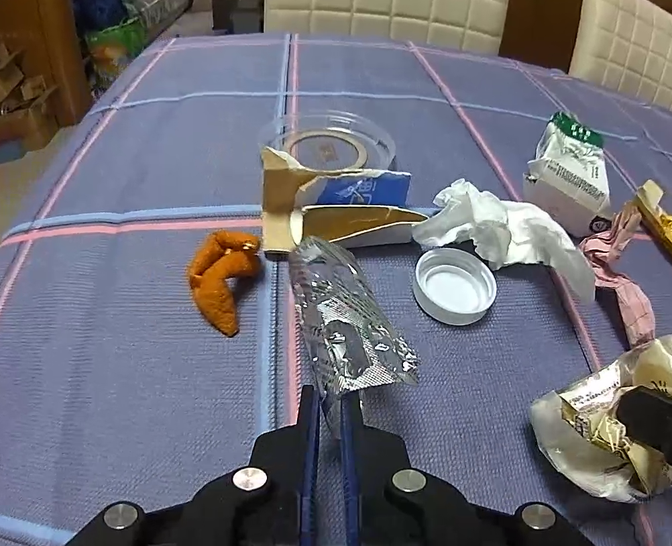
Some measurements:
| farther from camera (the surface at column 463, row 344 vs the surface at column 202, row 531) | The surface at column 463, row 344. |
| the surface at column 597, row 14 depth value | 56.4 cm. |
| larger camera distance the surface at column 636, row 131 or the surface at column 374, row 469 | The surface at column 636, row 131. |
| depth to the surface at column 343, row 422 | 9.9 cm. |
